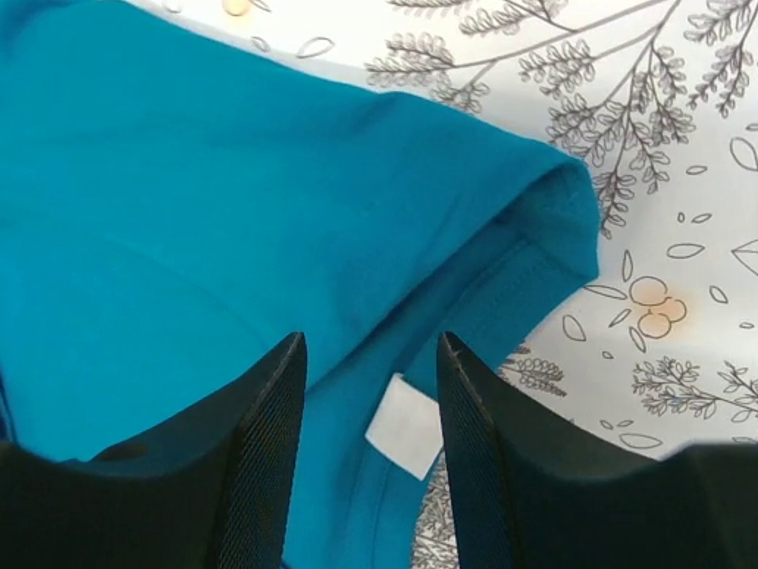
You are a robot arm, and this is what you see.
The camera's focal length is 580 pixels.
(1) how far from the teal-blue t-shirt at (x=141, y=202) are the gripper tips right now
Solution: I'd put it at 0.10 m.
(2) how far from the white label at (x=406, y=432) are the gripper tips right now
Solution: I'd put it at 0.05 m.
